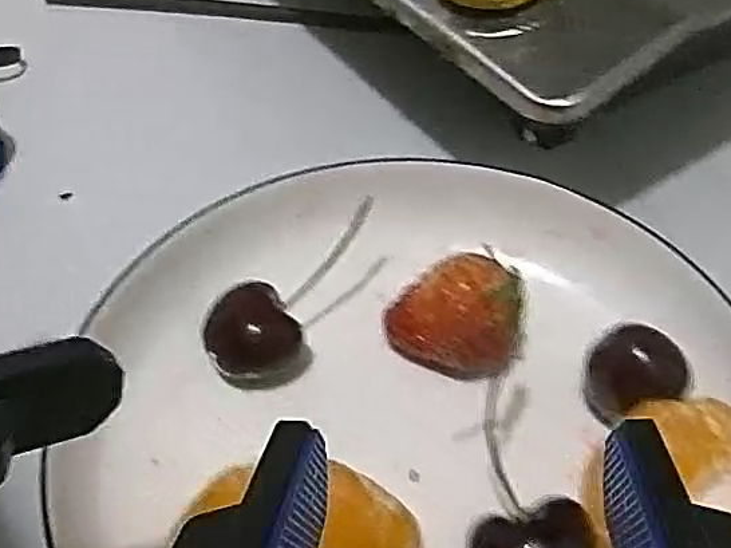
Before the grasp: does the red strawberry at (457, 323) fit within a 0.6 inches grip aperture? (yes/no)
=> No
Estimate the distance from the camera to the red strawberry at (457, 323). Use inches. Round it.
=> It's about 8 inches away.
